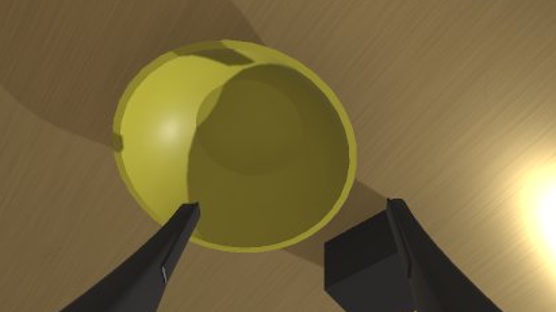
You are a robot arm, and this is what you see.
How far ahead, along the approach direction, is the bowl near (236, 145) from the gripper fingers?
4.1 centimeters.

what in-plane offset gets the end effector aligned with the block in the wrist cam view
3.4 centimeters right and 5.0 centimeters down.

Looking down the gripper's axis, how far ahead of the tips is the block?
1.5 centimeters.

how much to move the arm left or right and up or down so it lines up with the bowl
3.1 centimeters left and 0.7 centimeters up.

